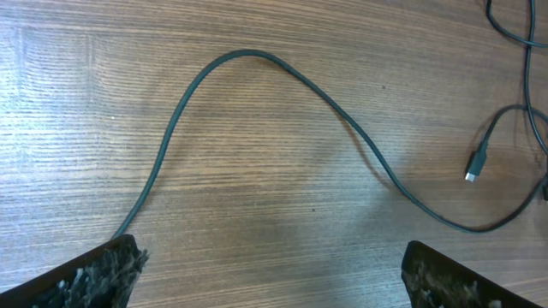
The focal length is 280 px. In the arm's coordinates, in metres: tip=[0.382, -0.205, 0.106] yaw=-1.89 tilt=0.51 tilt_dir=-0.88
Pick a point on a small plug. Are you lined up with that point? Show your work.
Small plug: pixel (478, 158)
Where the gripper would land: (228, 195)
Offset right in the picture: about 0.248 m
Offset up in the picture: about 0.026 m
Picture right, in the arm's axes = (cos(yaw), sin(yaw)) = (cos(-1.89), sin(-1.89)) = (-0.314, -0.949)
Picture up, in the arm's axes = (-sin(yaw), cos(yaw)) = (0.949, -0.314)
Move = offset right * picture right + offset up * picture up = 0.248 * (-0.314, -0.949) + 0.026 * (0.949, -0.314) = (-0.053, -0.244) m
New position = tip + move = (0.382, -0.205) + (-0.053, -0.244) = (0.329, -0.449) m
Distance to move = sqrt((-0.053)^2 + (-0.244)^2) = 0.250 m
Lined up (within 0.02 m)? 0.250 >= 0.02, so no
